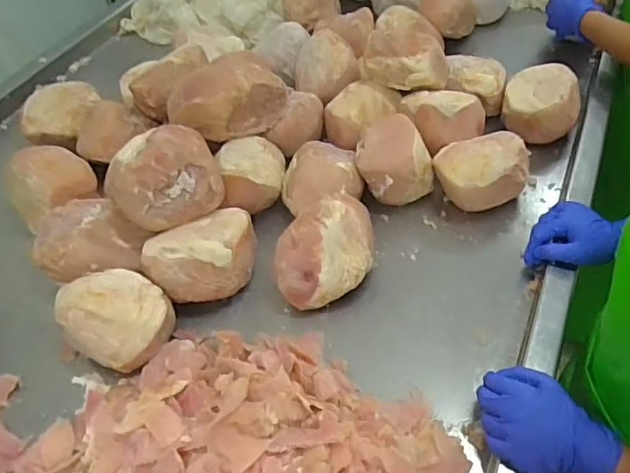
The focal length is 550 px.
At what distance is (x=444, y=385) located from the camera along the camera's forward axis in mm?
624

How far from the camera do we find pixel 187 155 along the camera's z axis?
715 mm

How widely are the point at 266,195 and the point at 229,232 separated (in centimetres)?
11.5

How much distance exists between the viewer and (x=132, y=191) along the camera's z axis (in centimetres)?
70.7

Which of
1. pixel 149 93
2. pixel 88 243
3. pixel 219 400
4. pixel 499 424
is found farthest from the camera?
pixel 149 93

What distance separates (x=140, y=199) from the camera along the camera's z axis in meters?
0.711

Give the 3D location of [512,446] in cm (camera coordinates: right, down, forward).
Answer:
(18.8, 20.0, 50.3)

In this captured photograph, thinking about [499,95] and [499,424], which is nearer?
[499,424]

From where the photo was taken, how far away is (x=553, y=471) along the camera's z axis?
0.495 metres

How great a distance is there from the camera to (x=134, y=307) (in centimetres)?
66.8

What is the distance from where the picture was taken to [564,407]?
19.84 inches

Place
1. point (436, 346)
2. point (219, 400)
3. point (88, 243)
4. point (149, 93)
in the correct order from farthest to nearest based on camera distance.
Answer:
1. point (149, 93)
2. point (88, 243)
3. point (436, 346)
4. point (219, 400)

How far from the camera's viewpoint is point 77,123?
920 millimetres

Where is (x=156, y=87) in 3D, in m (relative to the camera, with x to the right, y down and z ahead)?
(-0.231, -0.219, 0.839)

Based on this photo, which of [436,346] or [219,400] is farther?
[436,346]

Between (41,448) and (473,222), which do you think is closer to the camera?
(41,448)

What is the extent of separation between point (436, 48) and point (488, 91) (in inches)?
4.79

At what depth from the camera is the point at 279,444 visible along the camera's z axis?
0.546m

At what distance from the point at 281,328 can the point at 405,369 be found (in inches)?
6.68

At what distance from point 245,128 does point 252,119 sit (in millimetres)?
17

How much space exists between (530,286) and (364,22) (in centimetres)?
60.7

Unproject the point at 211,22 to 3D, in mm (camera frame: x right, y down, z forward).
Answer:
(-211, -442, 1161)

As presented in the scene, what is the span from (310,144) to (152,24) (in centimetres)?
59.0
